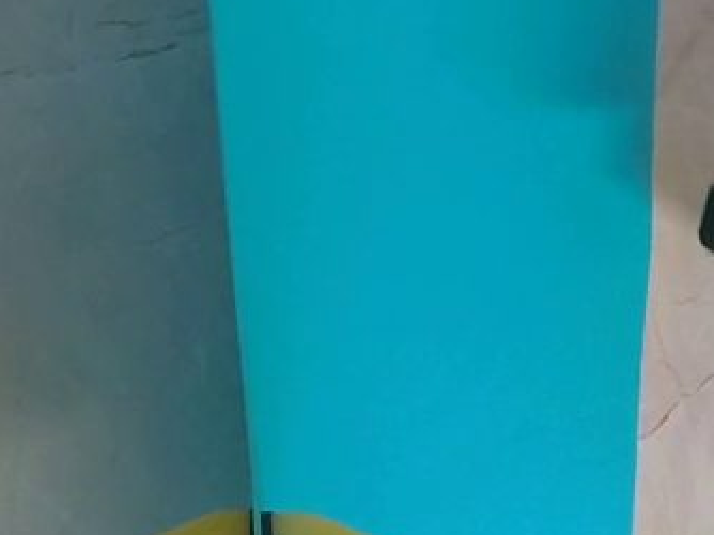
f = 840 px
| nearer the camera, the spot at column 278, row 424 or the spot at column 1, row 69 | The spot at column 1, row 69. |
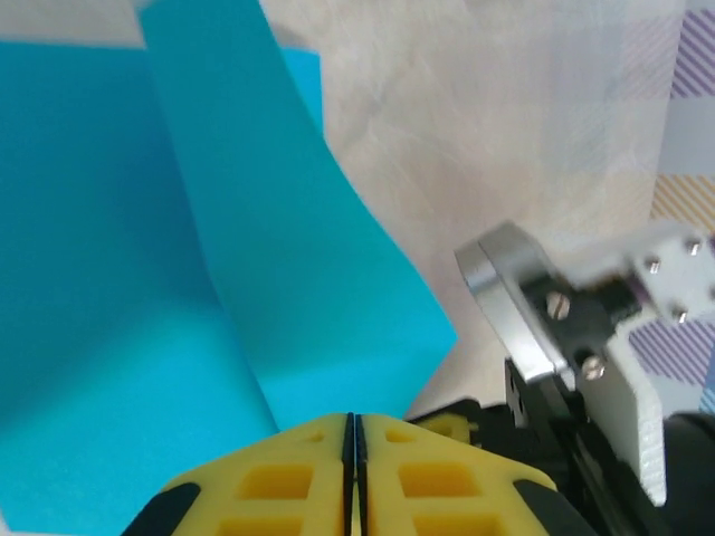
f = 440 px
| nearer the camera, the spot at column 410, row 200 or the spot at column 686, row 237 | The spot at column 686, row 237. |
